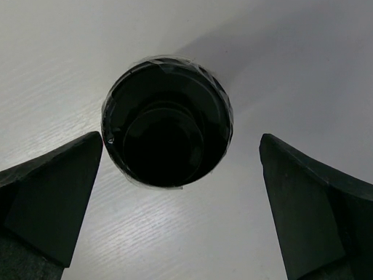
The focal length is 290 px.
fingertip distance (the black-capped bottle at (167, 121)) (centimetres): 4
